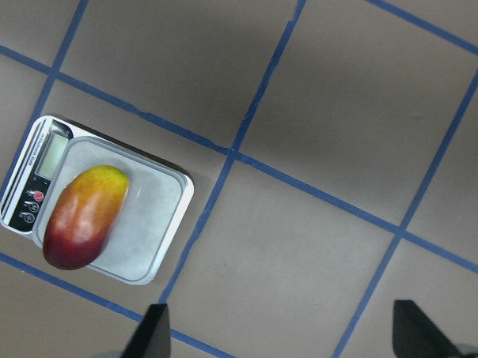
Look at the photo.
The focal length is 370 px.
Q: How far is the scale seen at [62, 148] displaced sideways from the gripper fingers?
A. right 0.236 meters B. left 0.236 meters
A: B. left 0.236 meters
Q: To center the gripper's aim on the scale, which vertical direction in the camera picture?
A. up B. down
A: A. up
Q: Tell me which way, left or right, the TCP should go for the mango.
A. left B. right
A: A. left
